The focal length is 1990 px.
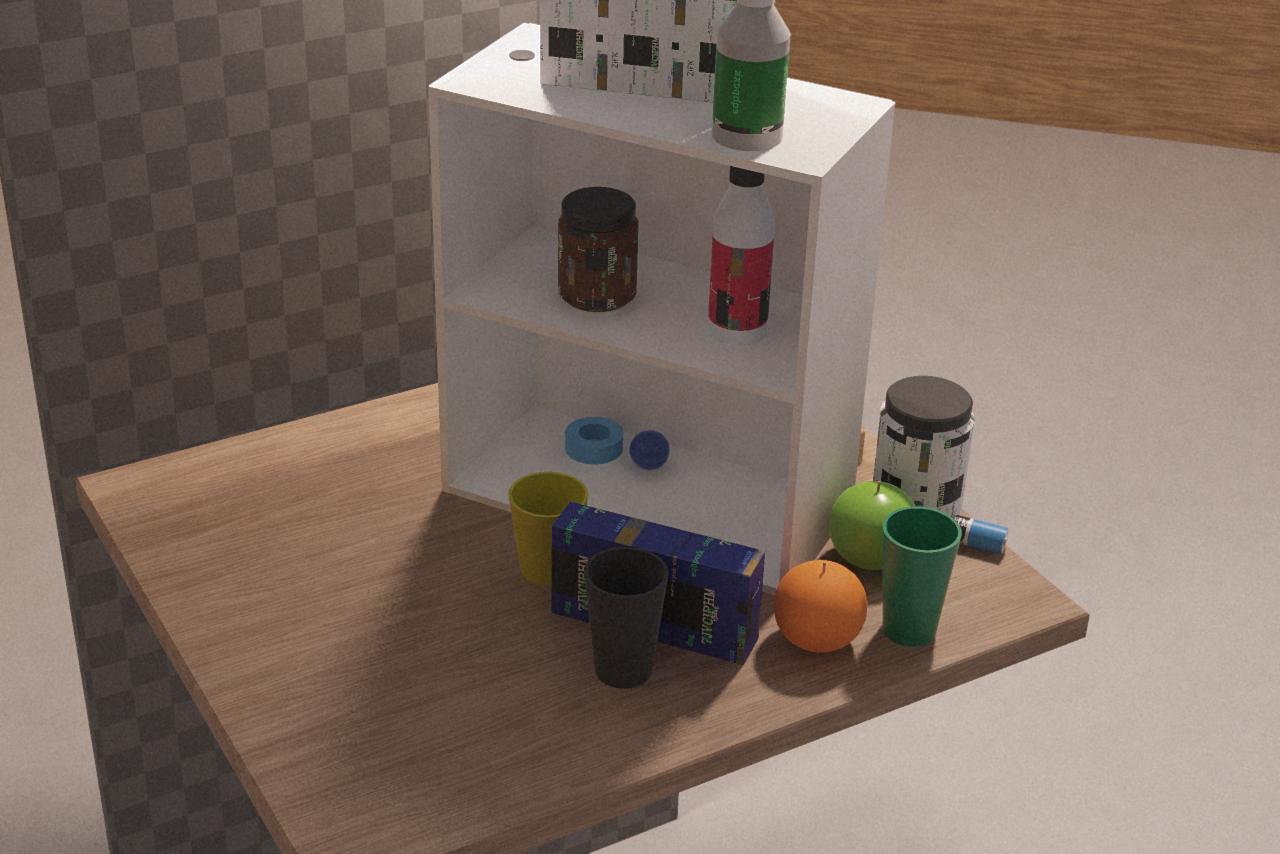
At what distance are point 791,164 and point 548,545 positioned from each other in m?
0.420

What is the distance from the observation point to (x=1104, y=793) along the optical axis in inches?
111.33

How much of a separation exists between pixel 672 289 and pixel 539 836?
1.771 feet

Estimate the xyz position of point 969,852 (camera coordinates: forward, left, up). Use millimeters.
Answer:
(2722, -451, -582)

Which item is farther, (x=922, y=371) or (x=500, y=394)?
(x=922, y=371)

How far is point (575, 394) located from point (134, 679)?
592 millimetres

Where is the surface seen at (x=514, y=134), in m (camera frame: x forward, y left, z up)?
(1.861, 0.117, 0.274)

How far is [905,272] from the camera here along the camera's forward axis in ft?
13.549

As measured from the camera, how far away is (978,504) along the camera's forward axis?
3426 mm

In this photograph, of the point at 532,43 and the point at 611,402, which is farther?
the point at 611,402

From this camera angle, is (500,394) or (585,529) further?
(500,394)

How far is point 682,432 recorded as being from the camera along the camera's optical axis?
1.987 meters

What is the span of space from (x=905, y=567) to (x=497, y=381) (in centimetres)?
48.3

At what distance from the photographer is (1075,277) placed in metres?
4.132

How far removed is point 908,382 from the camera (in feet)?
6.139

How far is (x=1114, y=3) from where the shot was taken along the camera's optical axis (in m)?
4.582

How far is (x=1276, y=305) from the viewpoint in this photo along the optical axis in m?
4.054
